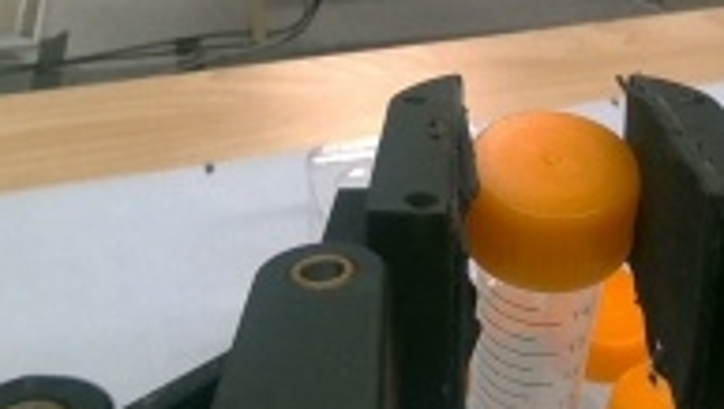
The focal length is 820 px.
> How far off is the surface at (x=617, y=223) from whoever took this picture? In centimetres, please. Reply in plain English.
Looks like 9.8 centimeters.
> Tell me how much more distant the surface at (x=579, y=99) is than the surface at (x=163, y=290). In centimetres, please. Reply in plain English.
That's about 11.8 centimeters.
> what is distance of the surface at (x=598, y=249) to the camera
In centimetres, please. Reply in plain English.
About 9.8 centimeters.
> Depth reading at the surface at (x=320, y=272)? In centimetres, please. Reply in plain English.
About 7.6 centimeters.
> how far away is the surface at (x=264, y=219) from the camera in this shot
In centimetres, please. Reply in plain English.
That's 34.0 centimeters.
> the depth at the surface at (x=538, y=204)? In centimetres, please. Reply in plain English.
About 9.7 centimeters.
